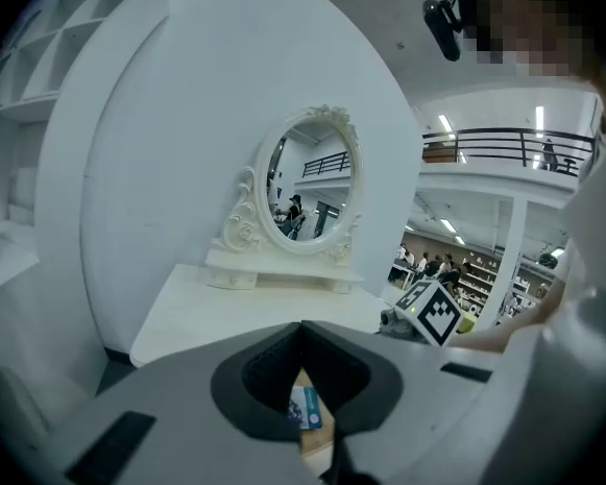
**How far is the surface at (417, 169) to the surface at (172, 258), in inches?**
roughly 66.9 in

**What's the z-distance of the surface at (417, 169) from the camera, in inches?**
roughly 41.9 in

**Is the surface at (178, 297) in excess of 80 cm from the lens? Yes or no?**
no

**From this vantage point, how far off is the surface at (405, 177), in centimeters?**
roughly 99.1 cm

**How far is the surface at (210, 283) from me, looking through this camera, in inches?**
roughly 18.7 in

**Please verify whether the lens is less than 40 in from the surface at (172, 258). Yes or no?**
yes

